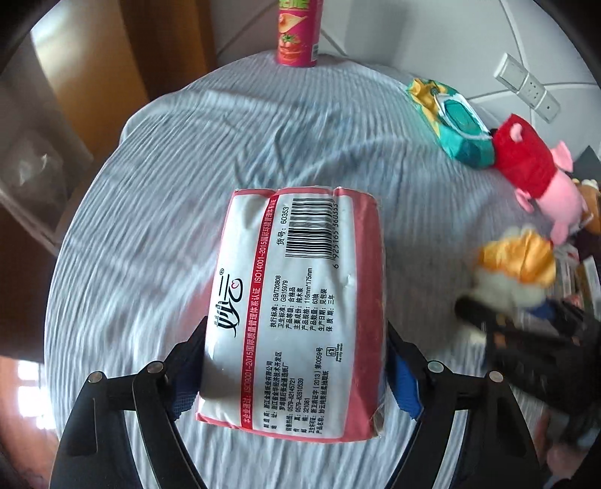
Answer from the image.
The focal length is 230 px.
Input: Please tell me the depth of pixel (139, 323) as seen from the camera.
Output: About 13.0 cm
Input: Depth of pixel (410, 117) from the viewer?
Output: About 23.7 cm
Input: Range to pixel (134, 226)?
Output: About 15.8 cm
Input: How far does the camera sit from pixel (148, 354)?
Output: About 12.3 cm
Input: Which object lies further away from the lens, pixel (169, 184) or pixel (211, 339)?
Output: Pixel (169, 184)
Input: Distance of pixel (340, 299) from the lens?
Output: About 8.4 cm
